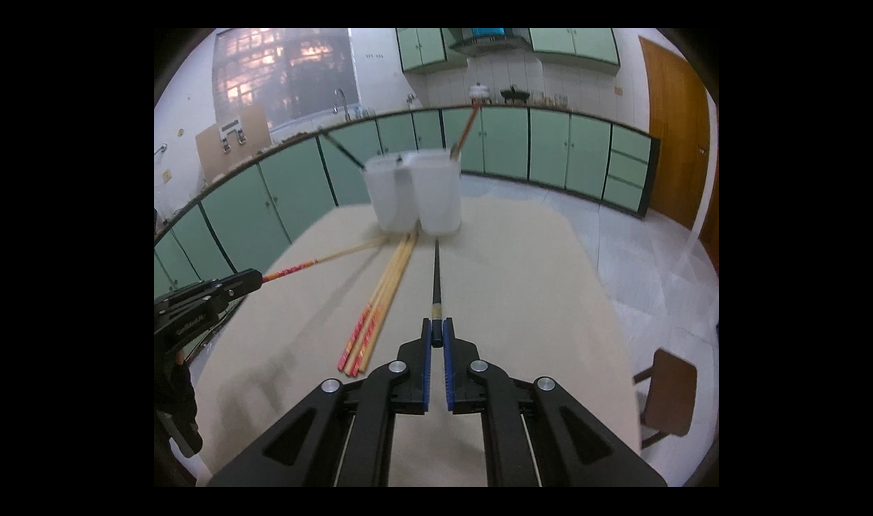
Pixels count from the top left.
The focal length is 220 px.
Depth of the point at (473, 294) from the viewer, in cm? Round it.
25
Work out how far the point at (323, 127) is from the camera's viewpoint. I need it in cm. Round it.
147
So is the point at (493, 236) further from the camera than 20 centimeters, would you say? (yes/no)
yes
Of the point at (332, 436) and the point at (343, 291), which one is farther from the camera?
point at (343, 291)
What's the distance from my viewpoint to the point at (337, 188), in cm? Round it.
135
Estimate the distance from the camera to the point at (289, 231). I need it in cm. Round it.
117
